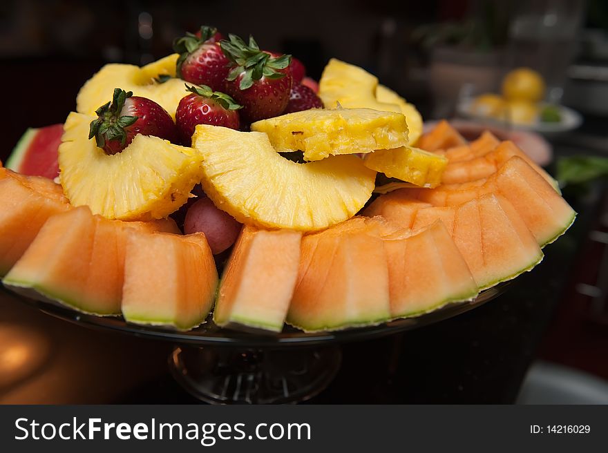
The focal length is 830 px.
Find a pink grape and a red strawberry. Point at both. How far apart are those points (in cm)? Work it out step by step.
Pink grape: at (212, 224), depth ≈ 41.7 cm
Red strawberry: at (257, 79), depth ≈ 43.8 cm
Offset in the image plane ≈ 8.0 cm
Depth offset = 43.8 - 41.7 = 2.1 cm
Straight-line distance = sqrt(offset in the image plane^2 + depth offset^2) = sqrt(8.0^2 + 2.1^2) = 8.3 cm
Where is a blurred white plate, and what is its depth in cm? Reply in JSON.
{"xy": [535, 126], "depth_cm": 110.5}
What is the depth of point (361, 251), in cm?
37.9
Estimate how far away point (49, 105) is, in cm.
124.8
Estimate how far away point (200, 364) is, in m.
0.485
